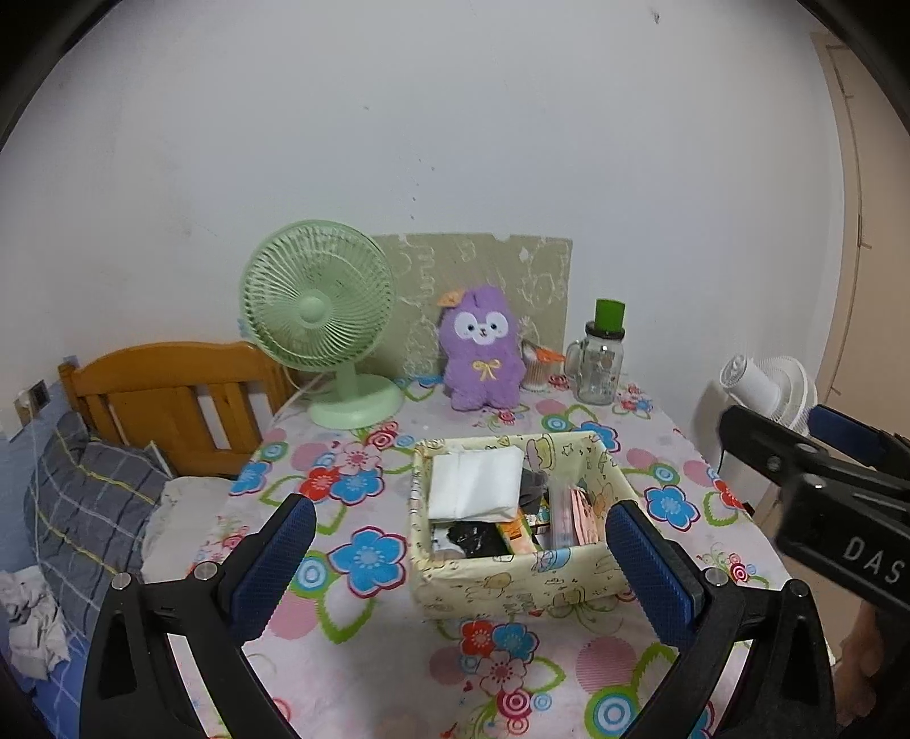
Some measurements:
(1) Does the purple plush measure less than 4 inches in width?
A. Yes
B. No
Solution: B
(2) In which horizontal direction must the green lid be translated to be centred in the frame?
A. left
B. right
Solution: A
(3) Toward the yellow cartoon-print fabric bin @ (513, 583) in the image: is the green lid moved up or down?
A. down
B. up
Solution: A
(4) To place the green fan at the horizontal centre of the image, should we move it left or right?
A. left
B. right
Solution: B
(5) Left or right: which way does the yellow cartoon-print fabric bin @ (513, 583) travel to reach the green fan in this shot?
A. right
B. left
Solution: B
